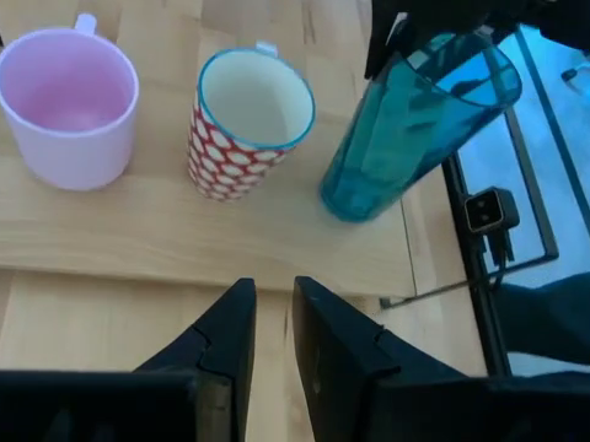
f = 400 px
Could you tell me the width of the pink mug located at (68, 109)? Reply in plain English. The pink mug located at (68, 109): about 8.4 cm.
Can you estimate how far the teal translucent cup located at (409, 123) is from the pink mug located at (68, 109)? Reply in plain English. Looks like 26.0 cm.
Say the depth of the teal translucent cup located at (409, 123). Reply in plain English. Estimated at 26.9 cm.
